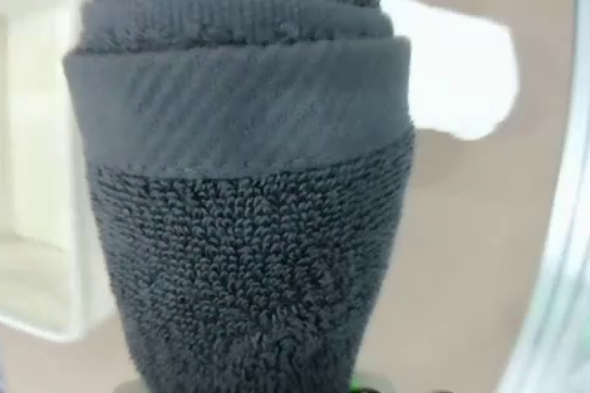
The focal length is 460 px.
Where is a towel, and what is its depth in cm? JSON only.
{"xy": [249, 230], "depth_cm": 7.4}
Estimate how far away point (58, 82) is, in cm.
41.3
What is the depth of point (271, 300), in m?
0.081
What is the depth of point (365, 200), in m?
0.079
